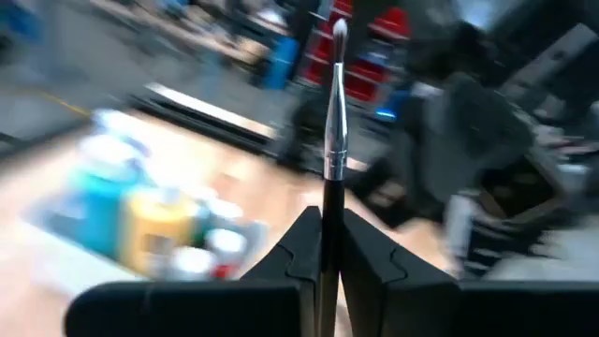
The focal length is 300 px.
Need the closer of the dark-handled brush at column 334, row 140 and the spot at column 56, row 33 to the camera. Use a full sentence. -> Between the dark-handled brush at column 334, row 140 and the spot at column 56, row 33, the one more in the foreground is the dark-handled brush at column 334, row 140.
